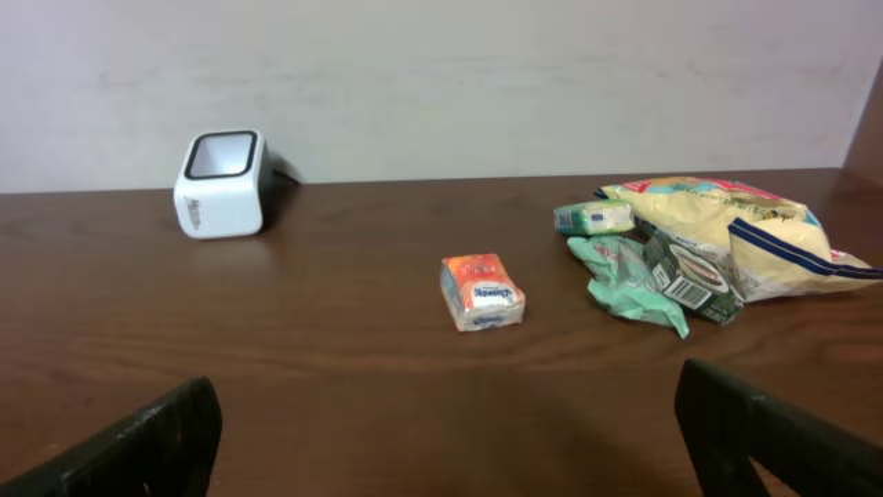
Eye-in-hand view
Prompt: Give me the side offset to the small packet at (479, 290), measured from the fingertips. Reply in plain English.
Response: Taken left-right from the claw, the small packet at (479, 290) is located 32 mm right.

Prompt: Should the hand be moved left or right to match up with the teal packet at (624, 290)? Reply in plain English.
Response: To grasp the teal packet at (624, 290), the jaws have to slide right.

Prompt: Along the gripper's forward direction, how far do the fingertips have left to the small packet at (479, 290)? Reply in plain English.
Response: Moving straight along its axis, the tool tip reaches the level of the small packet at (479, 290) after 238 mm.

Prompt: Distance from the jaw tips to the teal packet at (624, 290) along the approach axis? Reply in plain English.
Response: Along the tool axis, the teal packet at (624, 290) sits beyond the tool tip by 245 mm.

